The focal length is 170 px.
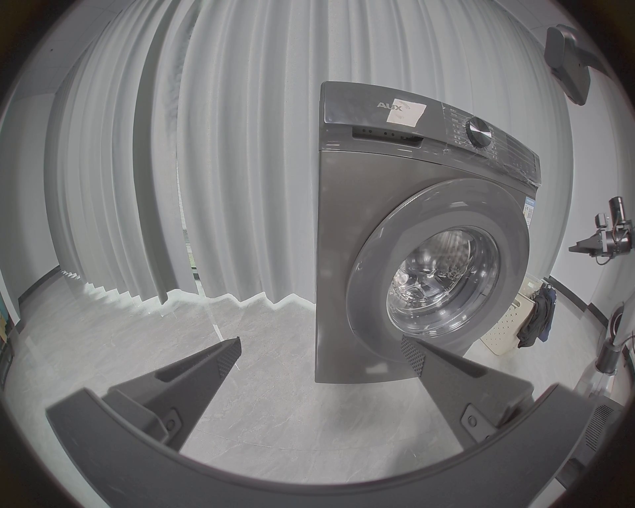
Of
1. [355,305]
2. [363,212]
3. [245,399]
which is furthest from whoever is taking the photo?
[245,399]

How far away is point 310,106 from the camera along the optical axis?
22.47 inches

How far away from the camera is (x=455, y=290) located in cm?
43.1

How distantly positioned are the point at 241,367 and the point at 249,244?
585 millimetres

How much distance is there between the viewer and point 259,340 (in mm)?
717

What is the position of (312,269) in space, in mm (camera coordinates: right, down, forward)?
(-24, 79, 844)

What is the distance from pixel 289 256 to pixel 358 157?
0.658 meters

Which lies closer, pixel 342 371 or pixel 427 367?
pixel 427 367

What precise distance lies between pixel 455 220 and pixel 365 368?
491 millimetres

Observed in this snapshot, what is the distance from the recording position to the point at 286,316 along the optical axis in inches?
34.25

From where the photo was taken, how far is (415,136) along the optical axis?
21.8 centimetres

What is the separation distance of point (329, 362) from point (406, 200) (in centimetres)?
47.9

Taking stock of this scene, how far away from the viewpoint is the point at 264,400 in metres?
0.471

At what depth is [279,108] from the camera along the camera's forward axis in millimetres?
605

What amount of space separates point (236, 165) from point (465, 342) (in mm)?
1084

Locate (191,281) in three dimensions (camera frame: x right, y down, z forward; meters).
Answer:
(-0.738, 0.167, 0.872)

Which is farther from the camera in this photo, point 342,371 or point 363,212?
point 342,371

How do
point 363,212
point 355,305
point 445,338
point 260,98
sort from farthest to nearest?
1. point 260,98
2. point 445,338
3. point 355,305
4. point 363,212

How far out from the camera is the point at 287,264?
87.3 centimetres

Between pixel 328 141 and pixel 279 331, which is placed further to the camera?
pixel 279 331

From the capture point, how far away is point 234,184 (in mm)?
726

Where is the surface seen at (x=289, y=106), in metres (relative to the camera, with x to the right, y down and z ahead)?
(-0.119, -0.633, 0.598)

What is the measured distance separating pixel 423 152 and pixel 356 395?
0.724 m
